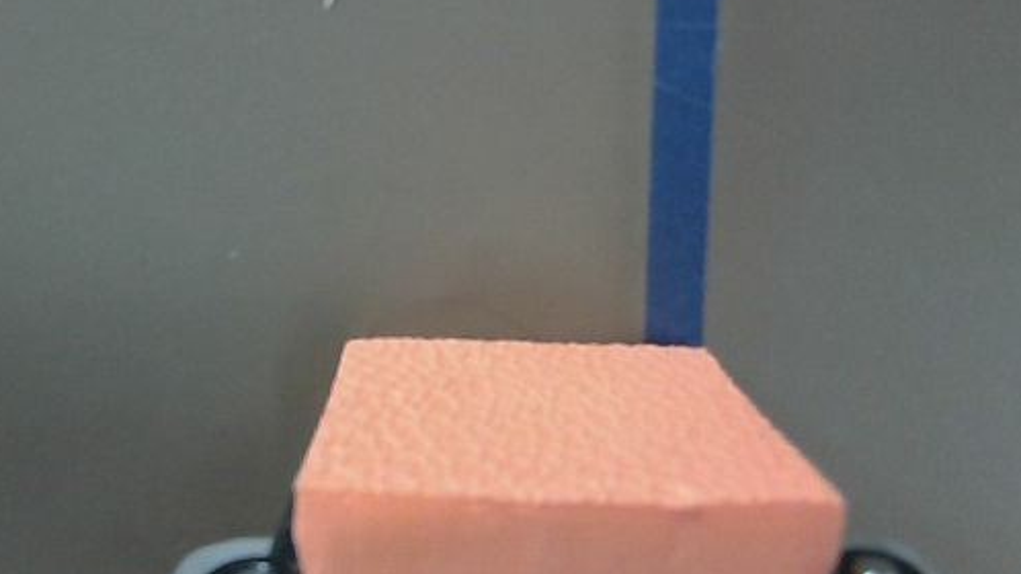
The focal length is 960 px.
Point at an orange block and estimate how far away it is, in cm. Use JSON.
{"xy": [564, 548], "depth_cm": 10.1}
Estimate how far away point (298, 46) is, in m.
0.15
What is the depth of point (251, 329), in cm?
16.1
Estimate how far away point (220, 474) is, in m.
0.17
